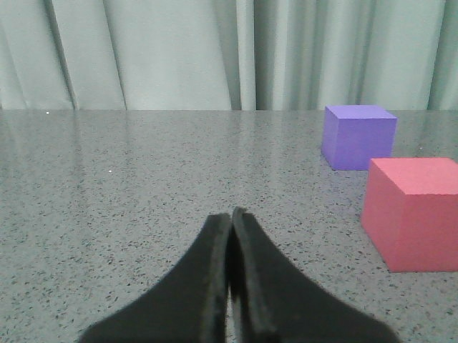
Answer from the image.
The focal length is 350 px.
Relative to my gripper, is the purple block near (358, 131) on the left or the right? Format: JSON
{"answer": "right"}
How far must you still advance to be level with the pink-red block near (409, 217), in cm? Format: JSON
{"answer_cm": 9.8}
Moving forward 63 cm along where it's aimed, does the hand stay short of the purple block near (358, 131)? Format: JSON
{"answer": false}
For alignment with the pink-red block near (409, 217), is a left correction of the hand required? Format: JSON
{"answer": false}
